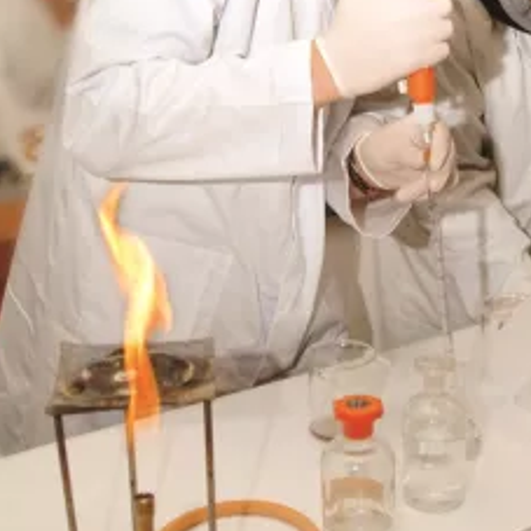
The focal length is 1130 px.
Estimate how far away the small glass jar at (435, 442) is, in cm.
109.1
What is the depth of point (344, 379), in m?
1.238
